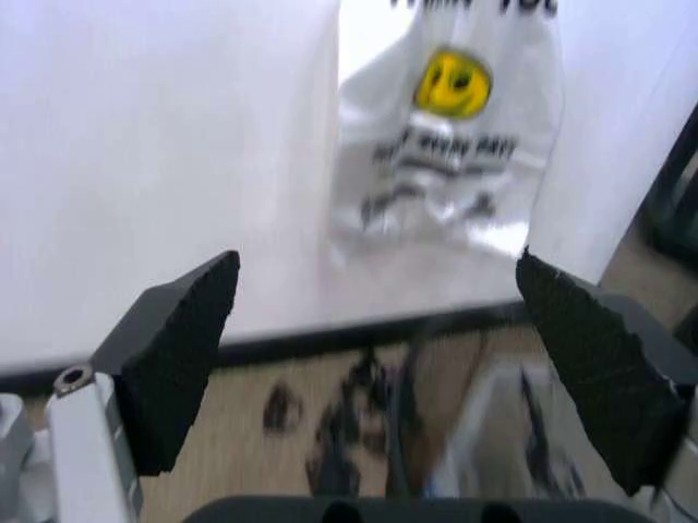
From this vantage point, how far off is the surface at (332, 466)? (Unit: inches) Format: JSON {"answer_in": 19.6}
What depth would a depth sensor at the camera report for the surface at (407, 117)? (Unit: inches) Format: JSON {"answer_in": 16.6}
Does the camera see the surface at (344, 365) from a shorter distance than the surface at (29, 271)? Format: JSON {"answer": false}
I'd like the distance from the camera to the surface at (316, 185). (Unit: inches) Format: JSON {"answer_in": 18.2}
Now determine: the surface at (214, 159) or the surface at (644, 224), which is farther from the camera? Format: JSON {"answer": "surface at (644, 224)"}
